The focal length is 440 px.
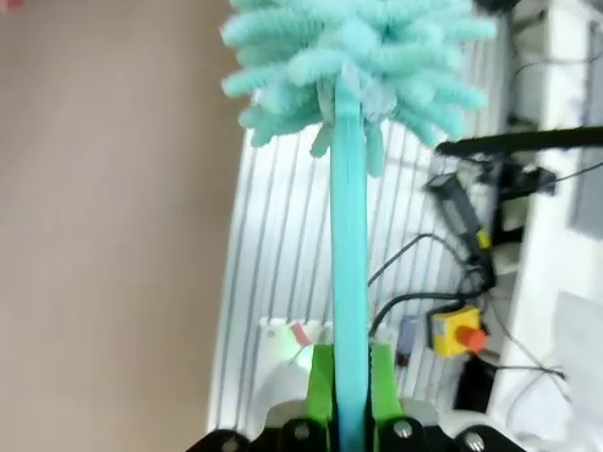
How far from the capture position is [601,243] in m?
0.773

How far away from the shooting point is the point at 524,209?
0.730 meters

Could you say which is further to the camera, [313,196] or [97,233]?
[313,196]

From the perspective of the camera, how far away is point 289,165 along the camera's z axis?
0.636m

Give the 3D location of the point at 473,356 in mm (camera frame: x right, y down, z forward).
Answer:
(318, 240, 753)

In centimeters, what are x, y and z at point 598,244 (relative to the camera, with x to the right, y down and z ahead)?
(60.9, 3.2, 76.9)

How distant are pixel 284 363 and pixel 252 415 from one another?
102mm

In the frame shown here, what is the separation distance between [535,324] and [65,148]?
0.774 meters

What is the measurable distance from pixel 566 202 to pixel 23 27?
0.866 m

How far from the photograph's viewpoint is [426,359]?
2.442 ft

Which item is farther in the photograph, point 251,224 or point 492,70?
point 492,70

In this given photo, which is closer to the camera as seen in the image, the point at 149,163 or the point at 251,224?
the point at 149,163

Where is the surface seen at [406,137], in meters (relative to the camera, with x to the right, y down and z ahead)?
(0.170, -0.146, 0.702)

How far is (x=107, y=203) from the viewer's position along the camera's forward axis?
416 mm

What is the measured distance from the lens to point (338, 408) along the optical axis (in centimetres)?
11.2

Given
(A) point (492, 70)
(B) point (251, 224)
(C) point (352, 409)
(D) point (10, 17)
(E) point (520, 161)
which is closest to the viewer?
(C) point (352, 409)

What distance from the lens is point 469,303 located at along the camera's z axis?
764 mm

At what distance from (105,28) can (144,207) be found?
0.632 ft

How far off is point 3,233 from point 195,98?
0.243 metres

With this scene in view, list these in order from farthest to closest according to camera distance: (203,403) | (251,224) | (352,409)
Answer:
(251,224) → (203,403) → (352,409)

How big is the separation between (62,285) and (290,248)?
332 mm

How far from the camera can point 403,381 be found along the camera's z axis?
72.7 cm

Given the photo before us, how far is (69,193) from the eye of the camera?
40.2 centimetres
